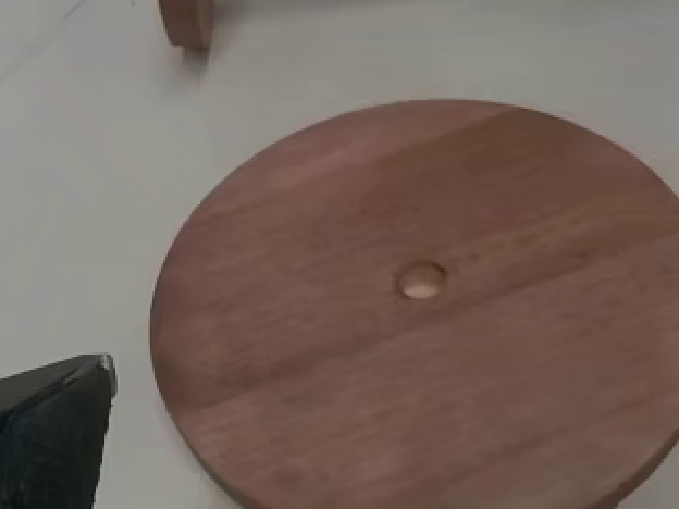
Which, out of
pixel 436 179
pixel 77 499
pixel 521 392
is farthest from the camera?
pixel 436 179

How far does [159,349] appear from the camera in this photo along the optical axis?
0.698 feet

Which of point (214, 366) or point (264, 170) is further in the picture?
point (264, 170)

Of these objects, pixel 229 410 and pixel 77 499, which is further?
pixel 229 410

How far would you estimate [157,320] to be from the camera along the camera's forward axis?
21.9 cm

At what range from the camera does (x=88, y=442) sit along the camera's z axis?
0.094 meters

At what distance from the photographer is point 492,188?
0.233 m

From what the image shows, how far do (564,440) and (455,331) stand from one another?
0.037 metres

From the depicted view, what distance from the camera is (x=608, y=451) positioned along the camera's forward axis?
0.586ft

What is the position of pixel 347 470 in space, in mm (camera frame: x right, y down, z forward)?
(2, 47, 184)

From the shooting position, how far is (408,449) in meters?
0.185

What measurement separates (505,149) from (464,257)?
1.61 inches

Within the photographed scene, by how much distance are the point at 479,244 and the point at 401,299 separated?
1.01 inches

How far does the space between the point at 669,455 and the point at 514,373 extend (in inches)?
1.49

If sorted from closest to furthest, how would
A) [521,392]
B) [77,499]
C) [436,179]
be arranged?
[77,499] → [521,392] → [436,179]

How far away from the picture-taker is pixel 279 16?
1.044ft

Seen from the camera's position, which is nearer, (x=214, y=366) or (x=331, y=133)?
(x=214, y=366)

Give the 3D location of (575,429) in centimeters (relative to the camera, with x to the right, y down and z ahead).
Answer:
(5.1, 3.8, 18.3)

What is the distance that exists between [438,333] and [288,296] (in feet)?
0.130

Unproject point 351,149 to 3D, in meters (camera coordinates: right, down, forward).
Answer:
(0.003, -0.030, 0.250)

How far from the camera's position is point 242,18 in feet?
1.056

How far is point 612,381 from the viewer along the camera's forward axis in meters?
0.189

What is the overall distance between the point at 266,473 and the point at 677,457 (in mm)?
90
